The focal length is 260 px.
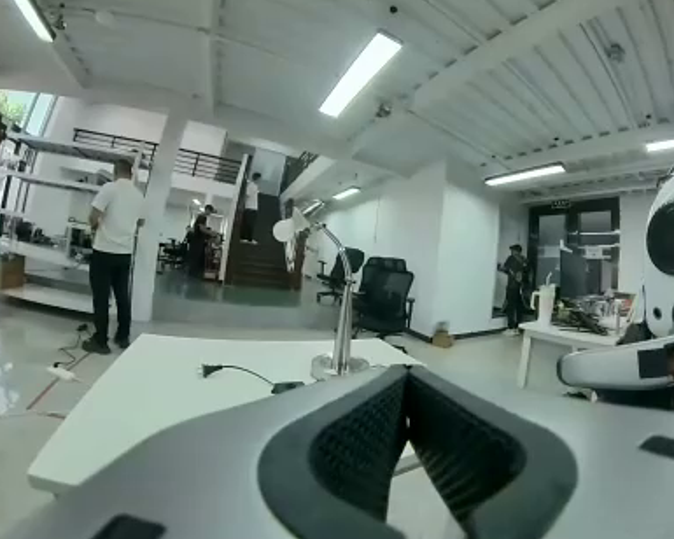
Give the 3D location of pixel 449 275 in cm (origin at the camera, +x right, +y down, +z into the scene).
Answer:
(163.2, 11.4, 365.1)

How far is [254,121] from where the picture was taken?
3.374 metres

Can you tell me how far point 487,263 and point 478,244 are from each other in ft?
1.337

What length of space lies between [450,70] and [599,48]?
1276 mm

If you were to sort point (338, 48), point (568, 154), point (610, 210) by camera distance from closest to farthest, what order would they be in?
1. point (338, 48)
2. point (568, 154)
3. point (610, 210)

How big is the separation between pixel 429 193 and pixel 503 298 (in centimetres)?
249.4

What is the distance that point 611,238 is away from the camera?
2889 mm

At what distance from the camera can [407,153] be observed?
3.740m

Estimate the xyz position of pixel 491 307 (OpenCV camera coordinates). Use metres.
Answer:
(2.637, 0.720, 4.083)

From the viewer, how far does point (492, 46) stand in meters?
1.343

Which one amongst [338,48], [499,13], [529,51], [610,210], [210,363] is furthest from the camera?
[610,210]

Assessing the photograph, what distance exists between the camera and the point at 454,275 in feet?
12.072

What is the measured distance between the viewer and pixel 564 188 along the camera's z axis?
131.54 inches

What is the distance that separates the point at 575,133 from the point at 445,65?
188.5 cm

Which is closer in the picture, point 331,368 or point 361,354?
point 331,368

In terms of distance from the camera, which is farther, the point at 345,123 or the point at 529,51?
the point at 345,123

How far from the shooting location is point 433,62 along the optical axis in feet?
5.906

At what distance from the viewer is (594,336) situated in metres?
1.047

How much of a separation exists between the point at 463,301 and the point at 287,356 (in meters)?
3.678

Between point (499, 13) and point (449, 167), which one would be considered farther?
point (449, 167)

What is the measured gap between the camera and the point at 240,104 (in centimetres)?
314.9

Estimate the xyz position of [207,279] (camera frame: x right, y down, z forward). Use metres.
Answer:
(-2.562, 0.218, 5.228)

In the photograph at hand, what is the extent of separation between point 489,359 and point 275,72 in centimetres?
423.2
